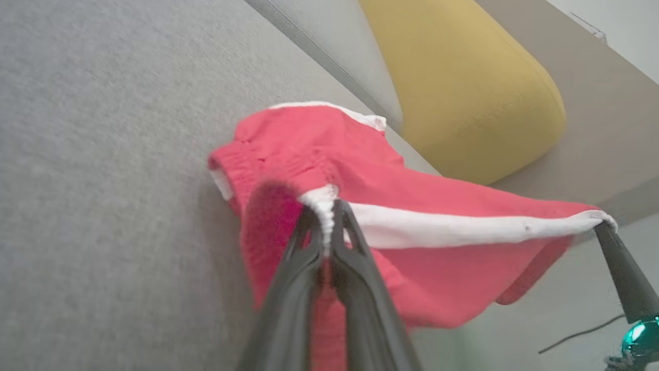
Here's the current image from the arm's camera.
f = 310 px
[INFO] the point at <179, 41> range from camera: 20.8 centimeters
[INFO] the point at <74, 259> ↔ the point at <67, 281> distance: 0.8 centimeters
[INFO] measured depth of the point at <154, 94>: 17.0 centimeters
